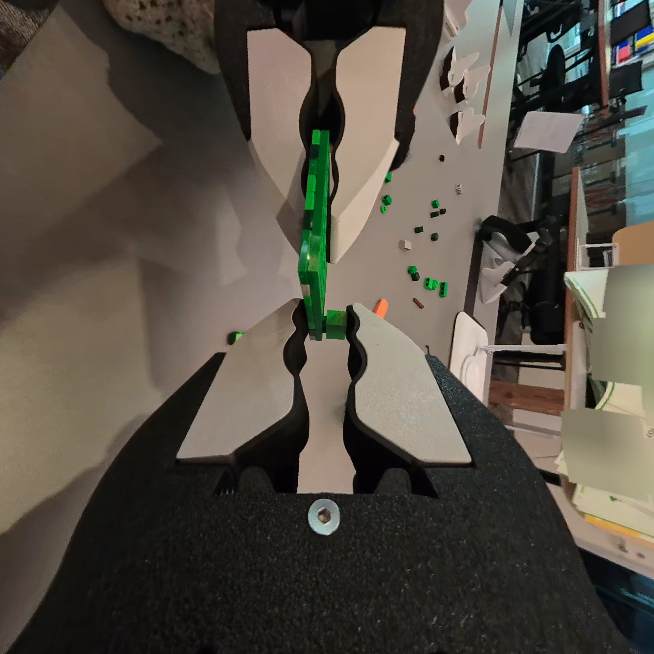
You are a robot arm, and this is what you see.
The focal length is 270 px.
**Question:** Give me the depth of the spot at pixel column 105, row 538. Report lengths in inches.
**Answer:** Roughly 1.9 inches.

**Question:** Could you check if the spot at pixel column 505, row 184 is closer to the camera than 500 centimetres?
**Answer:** yep

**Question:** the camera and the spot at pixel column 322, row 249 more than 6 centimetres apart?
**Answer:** yep

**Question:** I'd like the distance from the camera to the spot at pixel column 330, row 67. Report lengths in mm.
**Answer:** It's roughly 132 millimetres from the lens.

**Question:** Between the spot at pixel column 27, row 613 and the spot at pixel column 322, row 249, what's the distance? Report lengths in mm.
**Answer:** That's roughly 237 millimetres.

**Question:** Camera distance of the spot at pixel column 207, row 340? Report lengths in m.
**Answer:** 0.205 metres or so.

